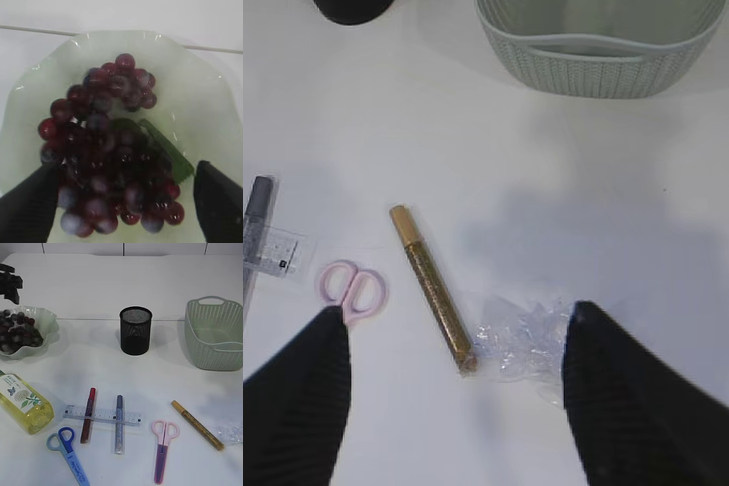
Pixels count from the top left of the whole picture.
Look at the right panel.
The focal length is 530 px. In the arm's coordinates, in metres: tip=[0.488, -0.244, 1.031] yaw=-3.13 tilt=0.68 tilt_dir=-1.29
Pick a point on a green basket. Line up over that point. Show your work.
Green basket: pixel (602, 20)
Going straight down, the gripper lands at: (522, 323)
Gap right in the image ≈ 0.069 m
Gap up in the image ≈ 0.224 m
Image right, in the arm's axes = (cos(yaw), sin(yaw)) = (cos(-3.13), sin(-3.13)) = (-1.000, -0.012)
Image up, in the arm's axes = (-sin(yaw), cos(yaw)) = (0.012, -1.000)
Move = gap right × image right + gap up × image up = 0.069 × (-1.000, -0.012) + 0.224 × (0.012, -1.000) = (-0.066, -0.225) m
Target = tip + move = (0.488, -0.244) + (-0.066, -0.225) = (0.422, -0.469) m
Distance to move = √((-0.066)² + (-0.225)²) = 0.234 m
Lined up before moving (within 0.02 m)? 0.234 ≥ 0.02, so no
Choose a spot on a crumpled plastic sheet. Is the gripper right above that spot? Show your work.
Crumpled plastic sheet: pixel (525, 341)
Going straight down, the gripper lands at: (522, 323)
Gap right in the image ≈ 0.002 m
Gap up in the image ≈ -0.012 m
Image right, in the arm's axes = (cos(yaw), sin(yaw)) = (cos(-3.13), sin(-3.13)) = (-1.000, -0.012)
Image up, in the arm's axes = (-sin(yaw), cos(yaw)) = (0.012, -1.000)
Move = gap right × image right + gap up × image up = 0.002 × (-1.000, -0.012) + (-0.012) × (0.012, -1.000) = (-0.002, 0.012) m
Target = tip + move = (0.488, -0.244) + (-0.002, 0.012) = (0.486, -0.232) m
Distance to move = √((-0.002)² + 0.012²) = 0.012 m
Lined up (within 0.02 m)? 0.012 < 0.02, so yes
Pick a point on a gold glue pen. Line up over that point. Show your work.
Gold glue pen: pixel (431, 289)
Going straight down, the gripper lands at: (522, 323)
Gap right in the image ≈ -0.062 m
Gap up in the image ≈ 0.024 m
Image right, in the arm's axes = (cos(yaw), sin(yaw)) = (cos(-3.13), sin(-3.13)) = (-1.000, -0.012)
Image up, in the arm's axes = (-sin(yaw), cos(yaw)) = (0.012, -1.000)
Move = gap right × image right + gap up × image up = -0.062 × (-1.000, -0.012) + 0.024 × (0.012, -1.000) = (0.062, -0.023) m
Target = tip + move = (0.488, -0.244) + (0.062, -0.023) = (0.550, -0.267) m
Distance to move = √(0.062² + (-0.023)²) = 0.066 m
Lined up before moving (within 0.02 m)? 0.066 ≥ 0.02, so no
